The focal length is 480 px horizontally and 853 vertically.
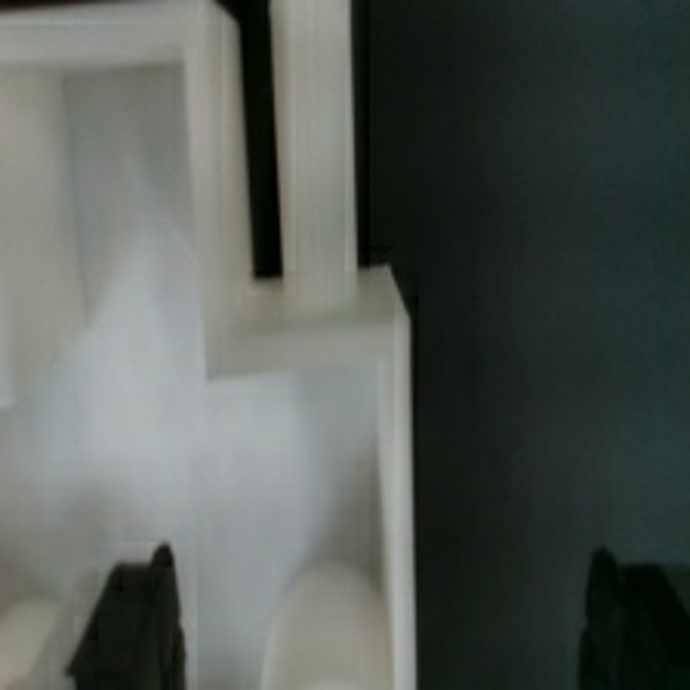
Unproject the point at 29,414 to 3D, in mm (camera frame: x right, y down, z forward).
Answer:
(-72, 9, 109)

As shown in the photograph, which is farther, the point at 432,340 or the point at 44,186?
the point at 432,340

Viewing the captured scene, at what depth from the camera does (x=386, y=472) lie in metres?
0.098

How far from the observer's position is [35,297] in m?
0.089

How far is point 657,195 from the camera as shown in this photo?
11.1 cm

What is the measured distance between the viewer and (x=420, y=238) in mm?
110

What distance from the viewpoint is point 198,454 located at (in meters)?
0.112

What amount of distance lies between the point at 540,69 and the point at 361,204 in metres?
0.042

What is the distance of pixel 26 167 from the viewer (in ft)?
0.287

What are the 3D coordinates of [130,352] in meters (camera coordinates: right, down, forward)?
(-0.049, 0.002, 0.108)

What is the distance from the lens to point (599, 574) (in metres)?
0.080

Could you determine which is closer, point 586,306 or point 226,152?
point 226,152

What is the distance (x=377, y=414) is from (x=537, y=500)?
0.043 metres

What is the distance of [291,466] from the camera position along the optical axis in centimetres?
11.3

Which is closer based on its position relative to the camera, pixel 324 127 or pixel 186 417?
pixel 324 127

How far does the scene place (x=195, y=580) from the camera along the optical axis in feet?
0.381

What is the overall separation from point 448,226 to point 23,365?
0.085m

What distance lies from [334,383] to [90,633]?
0.184 ft

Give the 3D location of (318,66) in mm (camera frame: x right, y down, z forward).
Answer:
(-6, -28, 87)

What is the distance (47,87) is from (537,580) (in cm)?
12.6
